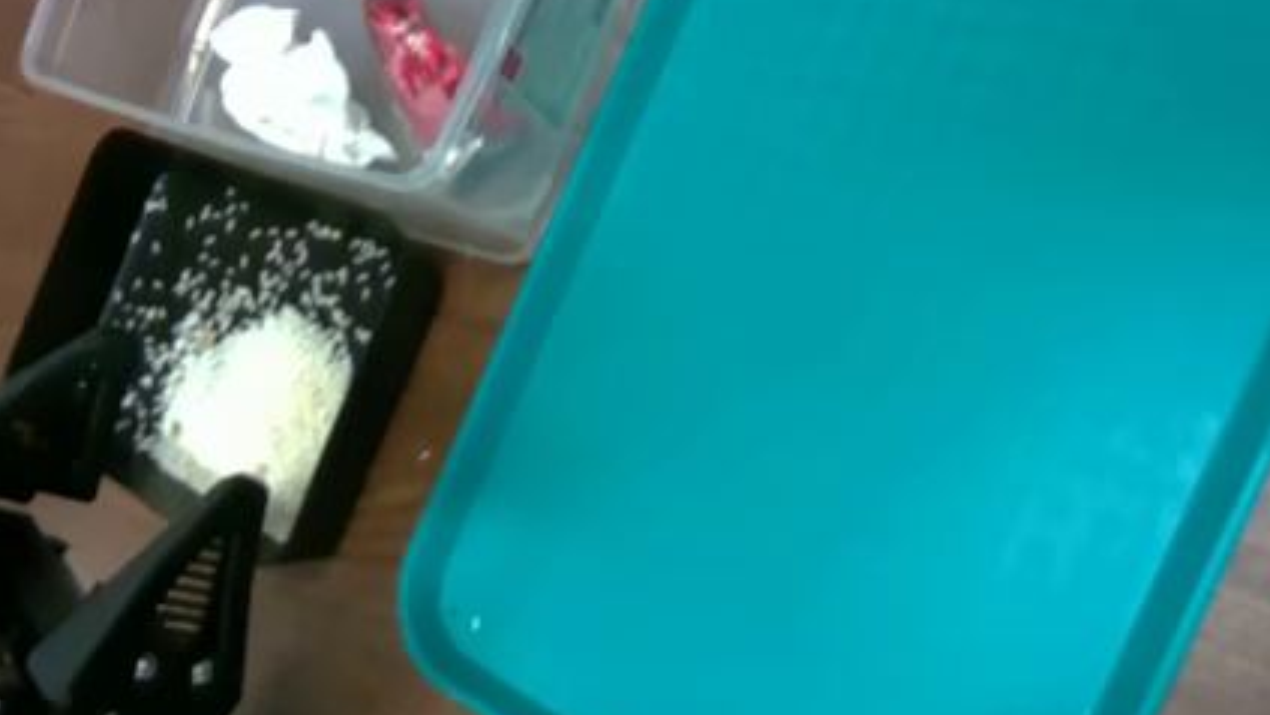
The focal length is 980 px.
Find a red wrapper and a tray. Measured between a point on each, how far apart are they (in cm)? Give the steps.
Red wrapper: pixel (424, 64), depth ≈ 48.9 cm
Tray: pixel (956, 247), depth ≈ 38.8 cm
Offset across the image ≈ 25.7 cm
Depth offset = 48.9 - 38.8 = 10.1 cm
Distance = sqrt(offset across the image^2 + depth offset^2) = sqrt(25.7^2 + 10.1^2) = 27.6 cm
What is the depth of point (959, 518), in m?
0.37
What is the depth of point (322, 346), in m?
0.53
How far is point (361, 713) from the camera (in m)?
0.48
